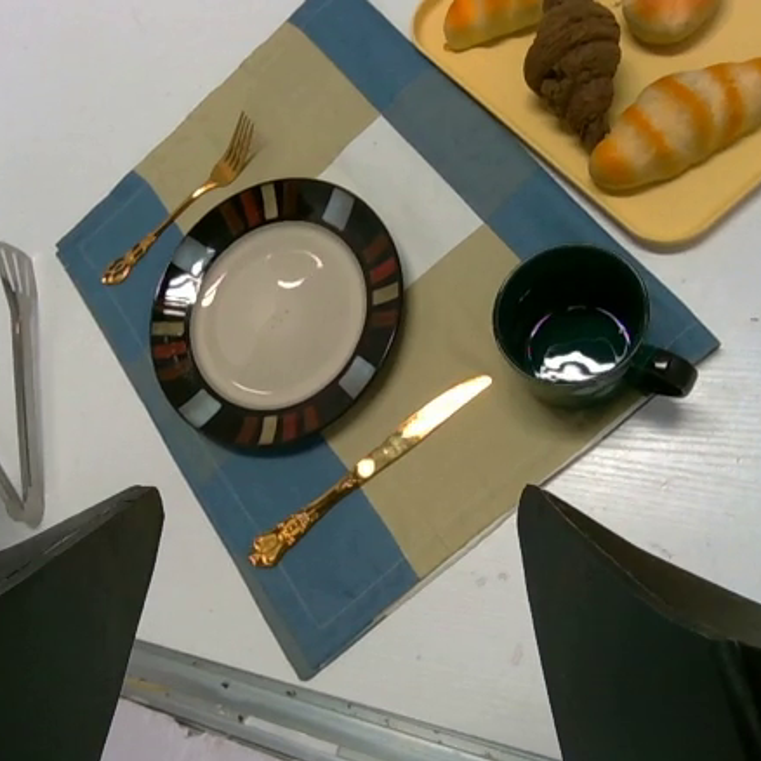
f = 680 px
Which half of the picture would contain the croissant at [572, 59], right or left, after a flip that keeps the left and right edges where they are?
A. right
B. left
A
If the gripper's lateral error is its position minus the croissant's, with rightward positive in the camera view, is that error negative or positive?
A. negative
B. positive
A
